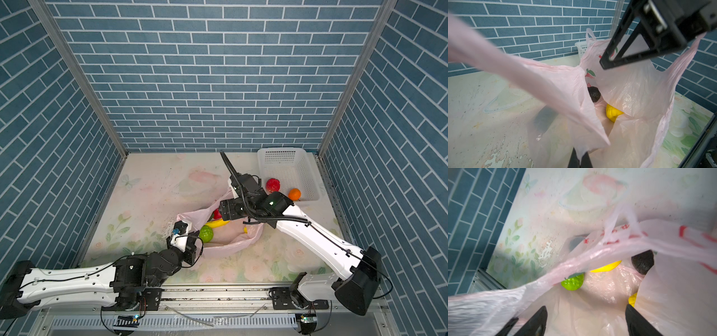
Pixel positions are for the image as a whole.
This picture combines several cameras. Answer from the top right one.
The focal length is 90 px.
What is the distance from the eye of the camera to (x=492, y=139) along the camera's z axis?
26.9cm

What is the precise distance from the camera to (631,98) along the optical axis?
24.1 centimetres

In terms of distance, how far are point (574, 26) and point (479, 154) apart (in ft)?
2.32

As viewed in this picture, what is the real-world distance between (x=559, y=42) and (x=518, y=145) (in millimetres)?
586

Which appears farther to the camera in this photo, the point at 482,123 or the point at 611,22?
the point at 611,22

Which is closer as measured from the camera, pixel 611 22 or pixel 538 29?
pixel 538 29

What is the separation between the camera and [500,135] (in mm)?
279

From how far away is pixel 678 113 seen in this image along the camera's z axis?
392 millimetres

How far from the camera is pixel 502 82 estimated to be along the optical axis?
0.44m

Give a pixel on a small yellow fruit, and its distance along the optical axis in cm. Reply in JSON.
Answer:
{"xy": [613, 114], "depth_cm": 29.3}

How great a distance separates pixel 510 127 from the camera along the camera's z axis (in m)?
0.30

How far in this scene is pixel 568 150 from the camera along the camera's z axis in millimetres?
257

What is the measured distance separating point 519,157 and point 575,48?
2.224 feet

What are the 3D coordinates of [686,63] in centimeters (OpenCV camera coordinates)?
(16.0, -3.7, 14.0)

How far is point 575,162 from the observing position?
70mm

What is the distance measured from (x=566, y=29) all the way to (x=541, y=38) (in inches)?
6.83

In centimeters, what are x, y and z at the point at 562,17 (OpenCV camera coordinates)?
(-10.0, -40.6, 56.3)
